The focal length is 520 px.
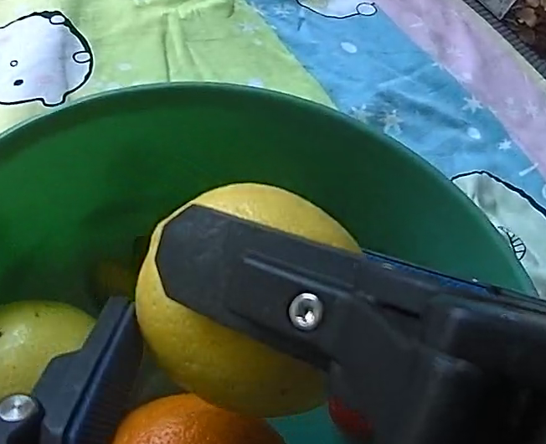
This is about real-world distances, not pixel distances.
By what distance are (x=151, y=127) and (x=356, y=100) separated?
0.533 feet

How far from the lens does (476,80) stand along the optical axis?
1.220 feet

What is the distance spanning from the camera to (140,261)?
7.77 inches

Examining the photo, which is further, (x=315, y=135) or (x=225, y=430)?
(x=315, y=135)

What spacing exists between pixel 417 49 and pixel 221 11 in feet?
0.492

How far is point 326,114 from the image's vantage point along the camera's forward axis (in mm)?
173

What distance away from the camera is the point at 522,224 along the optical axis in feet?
0.977

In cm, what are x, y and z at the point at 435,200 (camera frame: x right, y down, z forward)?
(5.7, -0.7, 17.4)

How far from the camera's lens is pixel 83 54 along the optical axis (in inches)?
9.84

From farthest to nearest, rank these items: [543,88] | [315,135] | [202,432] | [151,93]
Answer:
[543,88] > [315,135] > [151,93] > [202,432]

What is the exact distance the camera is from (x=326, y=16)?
343 mm

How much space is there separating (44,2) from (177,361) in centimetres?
24.1

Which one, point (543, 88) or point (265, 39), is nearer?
point (265, 39)

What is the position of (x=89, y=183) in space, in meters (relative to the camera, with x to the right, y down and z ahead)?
(-0.066, -0.013, 0.175)

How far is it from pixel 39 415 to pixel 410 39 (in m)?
0.362

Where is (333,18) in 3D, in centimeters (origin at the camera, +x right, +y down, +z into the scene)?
(4.4, -14.5, 34.5)

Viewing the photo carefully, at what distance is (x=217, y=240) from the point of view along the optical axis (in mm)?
88

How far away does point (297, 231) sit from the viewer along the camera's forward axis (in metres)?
0.110

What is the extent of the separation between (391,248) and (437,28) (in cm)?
27.7

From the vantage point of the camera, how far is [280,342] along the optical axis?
73 mm

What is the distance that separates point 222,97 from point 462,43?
30.7 centimetres

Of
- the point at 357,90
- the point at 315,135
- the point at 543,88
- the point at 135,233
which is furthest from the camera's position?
the point at 543,88
